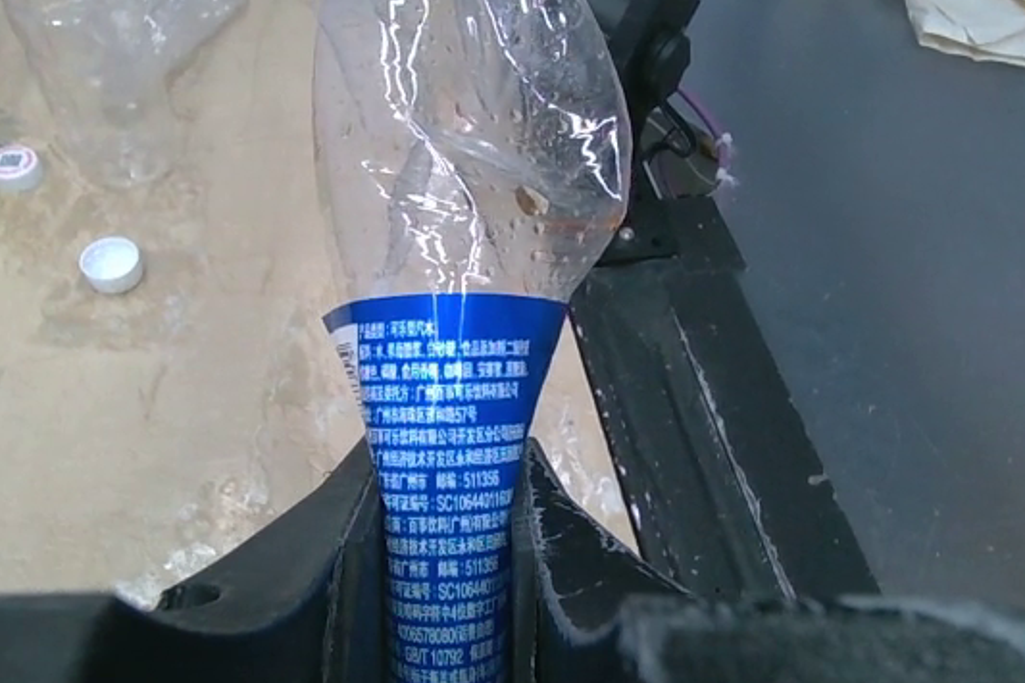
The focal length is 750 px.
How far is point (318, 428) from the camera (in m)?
0.389
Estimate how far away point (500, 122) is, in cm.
11.0
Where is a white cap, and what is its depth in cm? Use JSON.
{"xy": [110, 264], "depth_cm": 41.6}
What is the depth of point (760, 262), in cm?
48.7
